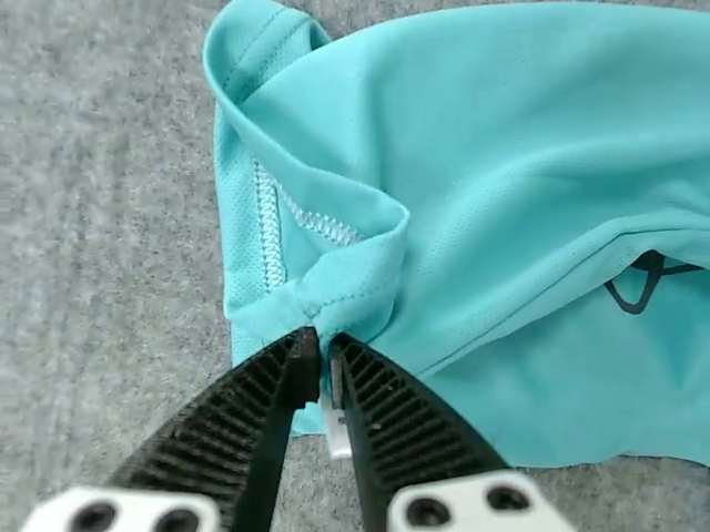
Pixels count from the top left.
distance from camera to the surface at (42, 38)? (Unit: mm) -> Close to 169 mm.
distance camera the surface at (95, 515)
(Unit: mm) -> It's 72 mm away.
Depth of the surface at (180, 237) from the viewer? (Unit: mm) -> Close to 175 mm.
